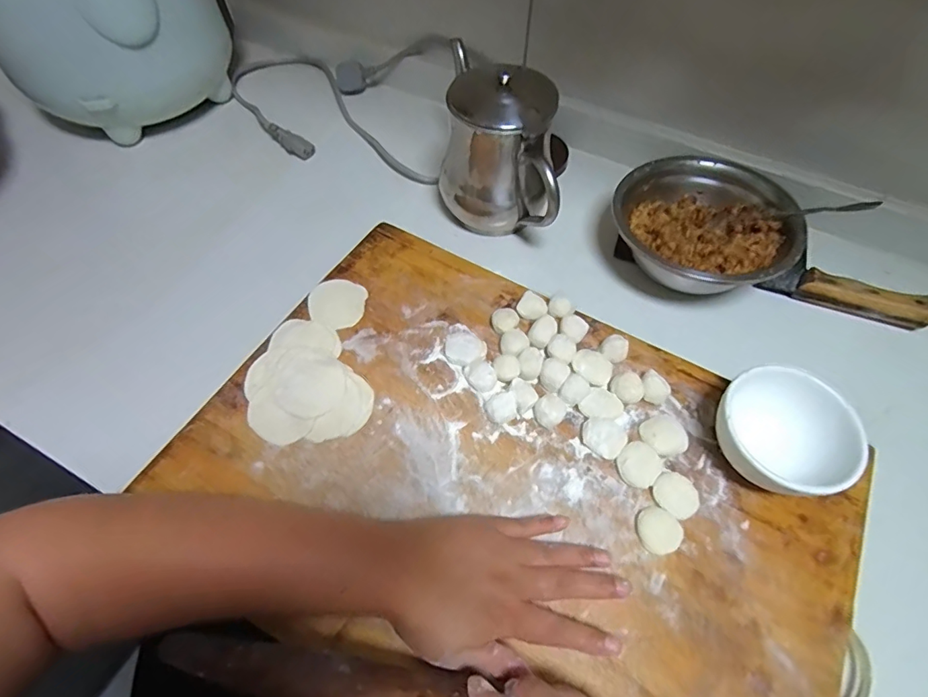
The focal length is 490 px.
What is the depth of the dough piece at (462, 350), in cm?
44.3
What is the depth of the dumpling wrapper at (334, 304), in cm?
46.9
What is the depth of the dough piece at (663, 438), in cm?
40.4
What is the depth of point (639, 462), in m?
0.385
